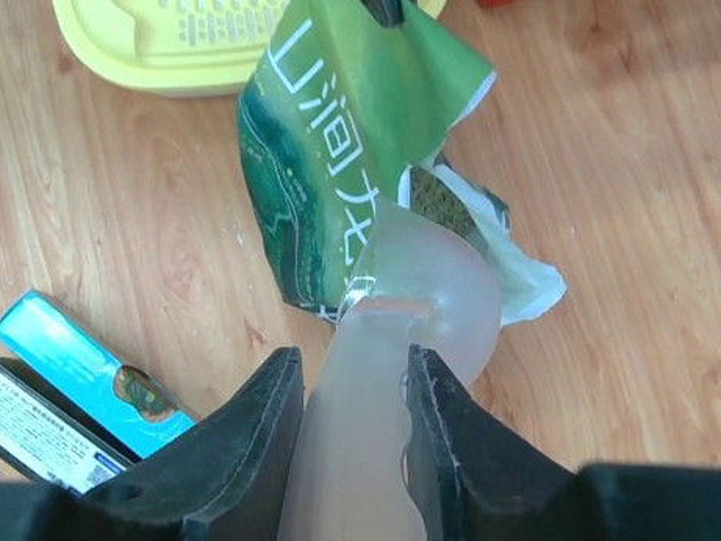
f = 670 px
Next: pixel 77,523 or pixel 11,463, which is closer to the camera? Answer: Pixel 77,523
What depth does the camera see pixel 127,280 at? Answer: Approx. 50.7 cm
Camera distance of pixel 55,335? Answer: Approx. 44.8 cm
